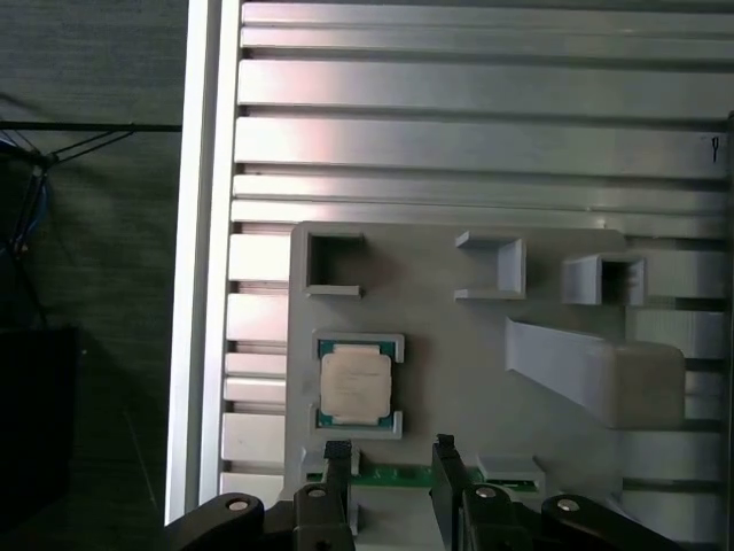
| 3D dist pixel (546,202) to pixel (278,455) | 24.5 centimetres. |
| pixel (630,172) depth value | 30.1 centimetres. |
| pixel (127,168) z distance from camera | 119.3 centimetres. |
